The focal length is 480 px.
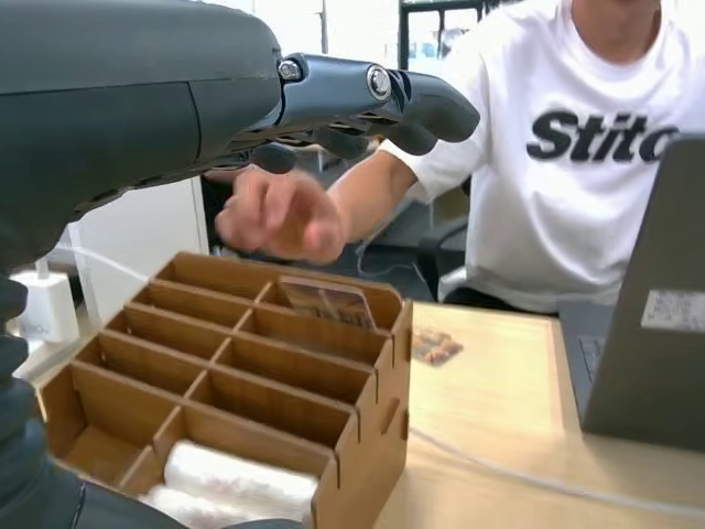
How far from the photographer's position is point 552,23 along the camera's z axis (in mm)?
588

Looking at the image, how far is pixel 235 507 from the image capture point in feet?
0.789

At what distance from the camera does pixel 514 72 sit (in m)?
0.606

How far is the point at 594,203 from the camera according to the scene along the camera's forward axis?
63.3 cm

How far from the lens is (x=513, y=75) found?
607 millimetres

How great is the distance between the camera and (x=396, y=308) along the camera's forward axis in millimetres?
300

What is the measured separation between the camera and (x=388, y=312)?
0.301 meters

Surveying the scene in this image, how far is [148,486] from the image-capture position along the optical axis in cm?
25.1
